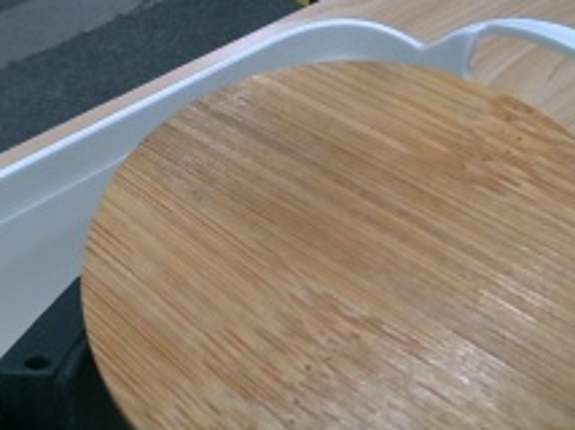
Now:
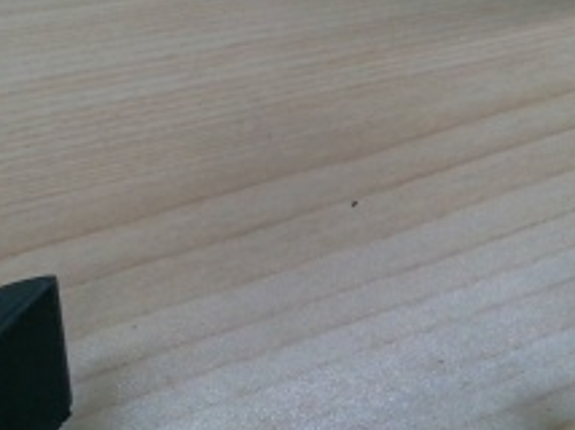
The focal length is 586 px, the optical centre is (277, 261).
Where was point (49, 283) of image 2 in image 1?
on the gripper
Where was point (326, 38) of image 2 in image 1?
out of view
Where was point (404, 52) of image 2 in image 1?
out of view
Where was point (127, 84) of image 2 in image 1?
out of view
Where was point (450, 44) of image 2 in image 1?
out of view
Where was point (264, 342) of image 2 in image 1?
out of view
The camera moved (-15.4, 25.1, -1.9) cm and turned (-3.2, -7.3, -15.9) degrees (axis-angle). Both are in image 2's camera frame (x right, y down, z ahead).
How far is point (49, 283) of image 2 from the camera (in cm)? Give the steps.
In image 1: it moves with the camera, so can't triangulate
Estimated depth ~ 8.3 cm
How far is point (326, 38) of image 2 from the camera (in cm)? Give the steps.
In image 1: out of view, so can't triangulate
Estimated depth ~ 15.4 cm
